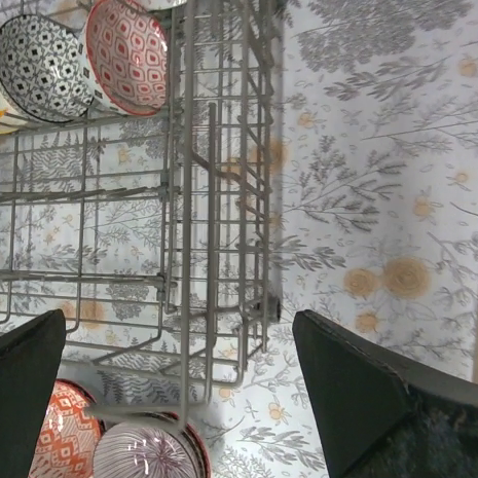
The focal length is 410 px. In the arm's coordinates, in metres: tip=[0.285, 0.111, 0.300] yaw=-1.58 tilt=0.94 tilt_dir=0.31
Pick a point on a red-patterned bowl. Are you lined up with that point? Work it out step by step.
Red-patterned bowl: pixel (122, 45)
Going straight down, the gripper lands at: (296, 272)
Offset right in the image ≈ -0.180 m
Offset up in the image ≈ 0.251 m
Image right, in the arm's axes = (cos(yaw), sin(yaw)) = (cos(-1.58), sin(-1.58)) = (-0.009, -1.000)
Image up, in the arm's axes = (-sin(yaw), cos(yaw)) = (1.000, -0.009)
Move = offset right × image right + offset up × image up = -0.180 × (-0.009, -1.000) + 0.251 × (1.000, -0.009) = (0.253, 0.178) m
New position = tip + move = (0.285, 0.111) + (0.253, 0.178) = (0.538, 0.289) m
Distance to move = √(0.253² + 0.178²) = 0.309 m
Lined up (within 0.02 m)? 0.309 ≥ 0.02, so no
